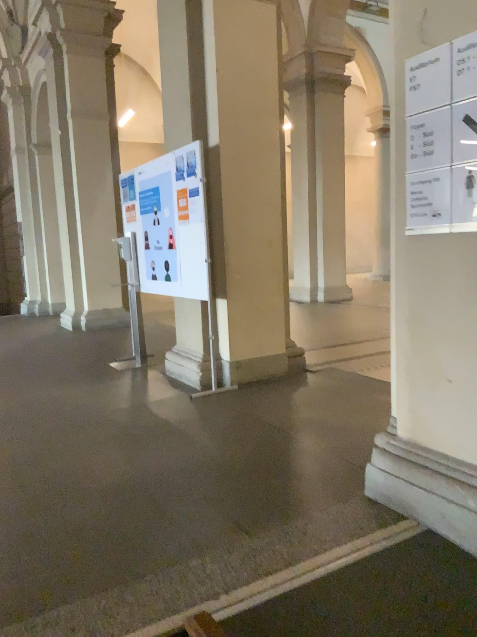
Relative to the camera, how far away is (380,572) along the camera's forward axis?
6.01 ft

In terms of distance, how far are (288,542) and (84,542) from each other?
2.64ft

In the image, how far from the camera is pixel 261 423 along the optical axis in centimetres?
345

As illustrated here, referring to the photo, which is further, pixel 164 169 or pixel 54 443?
pixel 164 169

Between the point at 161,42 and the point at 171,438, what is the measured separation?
320cm

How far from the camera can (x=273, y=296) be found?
4480 millimetres

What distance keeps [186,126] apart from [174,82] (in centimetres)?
37

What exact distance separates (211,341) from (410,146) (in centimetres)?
245

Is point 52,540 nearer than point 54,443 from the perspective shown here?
Yes

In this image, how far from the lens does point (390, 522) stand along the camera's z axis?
2131 millimetres

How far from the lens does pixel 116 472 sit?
2.74 metres

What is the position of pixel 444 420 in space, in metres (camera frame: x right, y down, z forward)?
(0.82, 0.43, 2.09)

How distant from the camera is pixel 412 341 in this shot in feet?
7.28

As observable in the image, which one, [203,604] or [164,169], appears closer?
[203,604]

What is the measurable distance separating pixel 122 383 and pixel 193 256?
51.5 inches

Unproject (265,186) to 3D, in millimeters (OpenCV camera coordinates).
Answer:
(233, -1022, 4348)

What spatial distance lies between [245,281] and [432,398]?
7.77ft

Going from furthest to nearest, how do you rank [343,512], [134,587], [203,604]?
1. [343,512]
2. [134,587]
3. [203,604]

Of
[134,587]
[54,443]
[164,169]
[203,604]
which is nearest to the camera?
[203,604]

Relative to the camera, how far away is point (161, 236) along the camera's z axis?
4.92 metres

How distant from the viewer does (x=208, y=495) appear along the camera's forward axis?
2465 mm

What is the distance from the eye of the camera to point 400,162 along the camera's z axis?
7.07 feet

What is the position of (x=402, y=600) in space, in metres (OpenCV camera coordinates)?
(0.53, 0.93, 1.71)
